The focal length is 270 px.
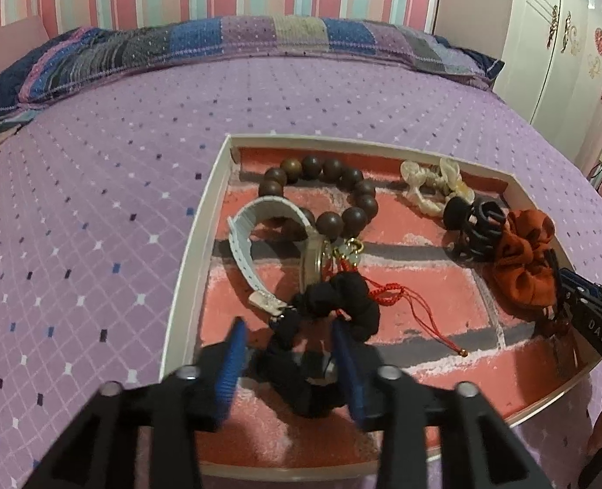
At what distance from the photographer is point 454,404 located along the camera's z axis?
0.059 metres

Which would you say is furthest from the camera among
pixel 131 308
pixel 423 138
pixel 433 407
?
pixel 423 138

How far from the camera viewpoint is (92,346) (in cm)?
12.1

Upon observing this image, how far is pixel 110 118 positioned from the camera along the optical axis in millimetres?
351

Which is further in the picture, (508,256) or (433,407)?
(508,256)

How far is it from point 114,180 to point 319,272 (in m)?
0.242

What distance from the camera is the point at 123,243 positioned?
17.6 centimetres

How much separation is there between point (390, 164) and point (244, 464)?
26.2 cm

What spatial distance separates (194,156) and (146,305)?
0.566ft

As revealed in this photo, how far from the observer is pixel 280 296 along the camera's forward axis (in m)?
0.160

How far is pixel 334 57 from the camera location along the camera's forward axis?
691mm

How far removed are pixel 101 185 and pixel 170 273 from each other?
0.530 feet

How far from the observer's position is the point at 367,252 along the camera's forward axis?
189mm

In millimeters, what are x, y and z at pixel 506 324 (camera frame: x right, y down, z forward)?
(159, 60, 155)

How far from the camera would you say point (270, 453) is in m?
0.100

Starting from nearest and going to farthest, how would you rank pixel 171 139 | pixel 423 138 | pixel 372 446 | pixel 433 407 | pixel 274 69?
pixel 433 407 → pixel 372 446 → pixel 171 139 → pixel 423 138 → pixel 274 69

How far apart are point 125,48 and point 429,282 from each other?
3.290 feet

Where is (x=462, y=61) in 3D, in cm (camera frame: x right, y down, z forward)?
(71.2, -79.6, 80.2)

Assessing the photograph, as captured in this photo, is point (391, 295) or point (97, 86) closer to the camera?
point (391, 295)

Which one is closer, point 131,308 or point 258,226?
point 131,308

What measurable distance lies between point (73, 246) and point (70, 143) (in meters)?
0.289

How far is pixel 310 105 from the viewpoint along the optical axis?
36.9 centimetres

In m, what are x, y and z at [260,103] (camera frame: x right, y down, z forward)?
(-0.059, -0.215, 0.364)
